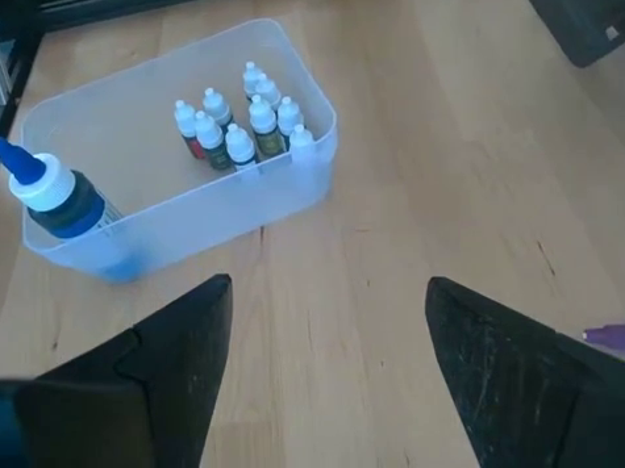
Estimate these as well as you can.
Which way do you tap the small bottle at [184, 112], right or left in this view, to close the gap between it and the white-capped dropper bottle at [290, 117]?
Right.
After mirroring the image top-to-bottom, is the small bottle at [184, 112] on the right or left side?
Left.
